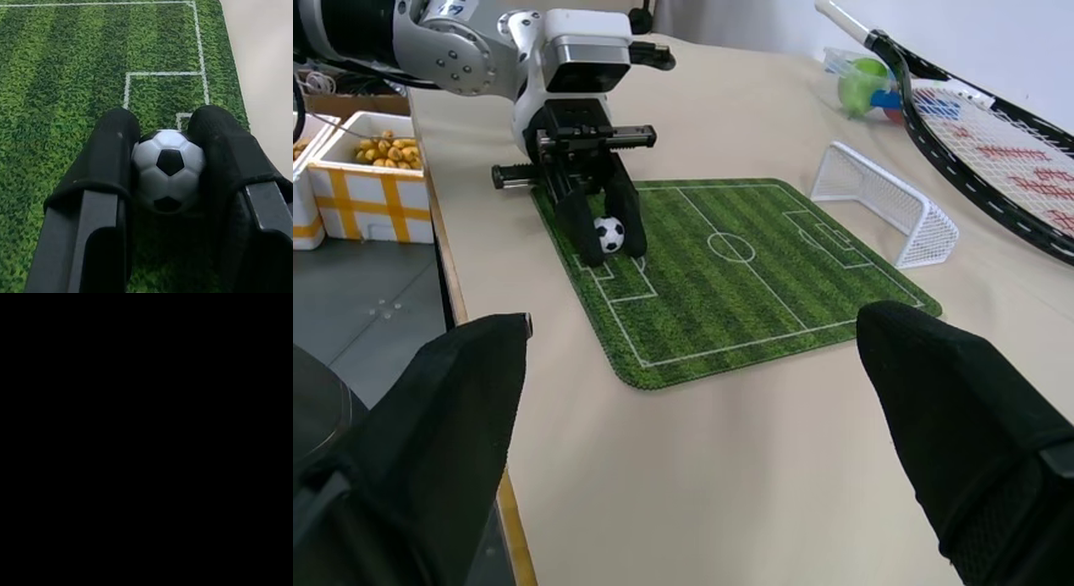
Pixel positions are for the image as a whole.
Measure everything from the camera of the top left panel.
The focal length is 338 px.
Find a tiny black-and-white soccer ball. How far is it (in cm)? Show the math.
Location: (168, 169)
Endpoints: (168, 129), (168, 213)
Apparent size = 213 − 129 = 84 px
Physical size ≈ 2.0 cm
Depth = focal length × physical size ÷ apparent size = 338 × 2.0 ÷ 84 = 8.0 cm
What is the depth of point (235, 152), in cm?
7.0
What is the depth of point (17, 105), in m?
0.126
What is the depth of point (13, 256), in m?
0.088
